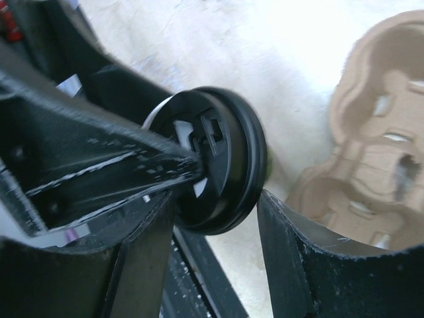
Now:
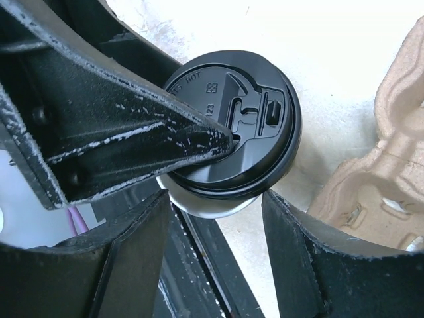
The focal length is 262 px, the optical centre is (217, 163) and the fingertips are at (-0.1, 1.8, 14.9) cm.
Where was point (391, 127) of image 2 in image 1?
[343, 135]
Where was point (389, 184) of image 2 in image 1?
[347, 186]
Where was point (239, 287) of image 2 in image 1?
[230, 299]
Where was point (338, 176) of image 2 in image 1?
[301, 183]
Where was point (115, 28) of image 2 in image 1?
[102, 61]
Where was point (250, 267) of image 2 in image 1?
[237, 278]
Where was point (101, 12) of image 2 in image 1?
[88, 49]
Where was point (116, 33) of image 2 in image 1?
[104, 65]
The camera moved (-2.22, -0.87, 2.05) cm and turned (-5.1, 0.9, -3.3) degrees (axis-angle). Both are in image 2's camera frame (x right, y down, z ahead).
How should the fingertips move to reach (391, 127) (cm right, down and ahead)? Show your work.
Match in image 1: (343, 135)
Lens distortion: small
With the camera's turn undone = (343, 135) rotated by (5.1, -0.9, 3.3) degrees = (342, 119)
Disparity in x = 342 − 391 = -49 px
Pixels from centre = 342 − 217 = 125 px
Depth = (focal length × move right − pixels from centre × move ahead) ÷ disparity = (262 × (-2.22) − 125 × 2.05) ÷ (-49) = (-581.64 − 256.25) ÷ (-49) = -837.89 ÷ (-49) = 17.1 cm
Right of the camera ≈ 11.5 cm
Down from the camera ≈ -2.4 cm
Offset = (right, down, depth) − fingertips = (11.5, -2.4, 17.1) − (-0.1, 1.8, 14.9) = (11.6, -4.2, 2.2) cm
Between the fingers? no
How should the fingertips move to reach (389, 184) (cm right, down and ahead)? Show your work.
Match in image 1: (347, 186)
Lens distortion: small
With the camera's turn undone = (347, 186) rotated by (5.1, -0.9, 3.3) degrees = (340, 170)
Disparity in x = 340 − 389 = -49 px
Pixels from centre = 340 − 217 = 123 px
Depth = (focal length × move right − pixels from centre × move ahead) ÷ disparity = (262 × (-2.22) − 123 × 2.05) ÷ (-49) = (-581.64 − 252.15) ÷ (-49) = -833.79 ÷ (-49) = 17.0 cm
Right of the camera = (x − centre x) × depth ÷ focal length = (389 − 217) × 17.0 ÷ 262 = 11.2 cm
Down from the camera = (y − centre y) × depth ÷ focal length = (184 − 163) × 17.0 ÷ 262 = 1.4 cm
Offset = (right, down, depth) − fingertips = (11.2, 1.4, 17.0) − (-0.1, 1.8, 14.9) = (11.3, -0.4, 2.1) cm
Between the fingers? no
